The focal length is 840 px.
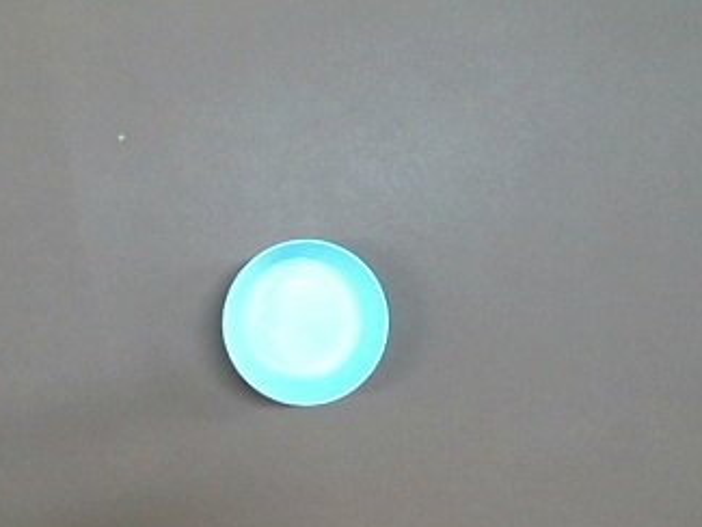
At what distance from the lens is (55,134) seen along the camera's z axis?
2.028 feet

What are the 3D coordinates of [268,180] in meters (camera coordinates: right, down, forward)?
(-0.063, -0.061, 0.639)

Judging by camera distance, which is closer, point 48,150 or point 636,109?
point 48,150

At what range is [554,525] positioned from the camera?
0.67m

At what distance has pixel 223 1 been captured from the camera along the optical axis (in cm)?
63.4

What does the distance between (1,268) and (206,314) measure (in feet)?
0.51

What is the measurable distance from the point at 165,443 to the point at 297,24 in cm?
33.1

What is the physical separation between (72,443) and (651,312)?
18.40 inches

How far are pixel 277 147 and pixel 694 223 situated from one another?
0.33 m

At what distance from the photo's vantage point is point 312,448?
64.6cm

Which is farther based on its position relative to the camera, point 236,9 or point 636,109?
point 636,109

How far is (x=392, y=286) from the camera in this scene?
65.3 centimetres

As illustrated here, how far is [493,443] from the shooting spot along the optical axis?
0.67m

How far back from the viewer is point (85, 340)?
62.2 centimetres

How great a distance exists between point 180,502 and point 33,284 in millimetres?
202

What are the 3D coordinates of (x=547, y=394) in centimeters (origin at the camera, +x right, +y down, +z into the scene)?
(15.6, 10.5, 67.1)

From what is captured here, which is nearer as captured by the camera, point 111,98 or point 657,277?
point 111,98

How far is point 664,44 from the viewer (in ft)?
2.23

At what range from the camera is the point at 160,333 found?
62.9 centimetres

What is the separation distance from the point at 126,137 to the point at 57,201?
0.231 feet

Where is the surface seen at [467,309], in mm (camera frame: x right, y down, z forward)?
(90, 38, 661)
